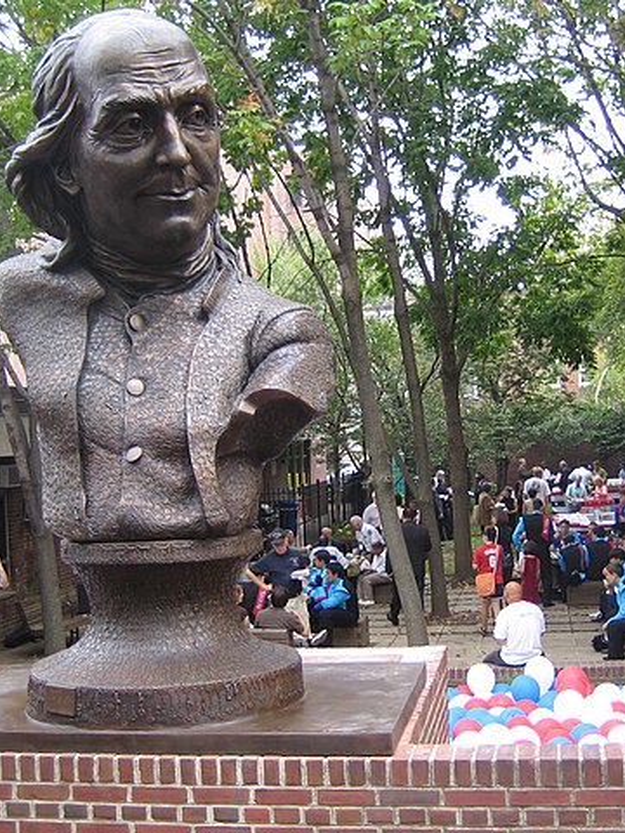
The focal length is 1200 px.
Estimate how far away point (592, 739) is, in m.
6.533
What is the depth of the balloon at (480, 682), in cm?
878.9
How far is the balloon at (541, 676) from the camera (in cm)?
914.5
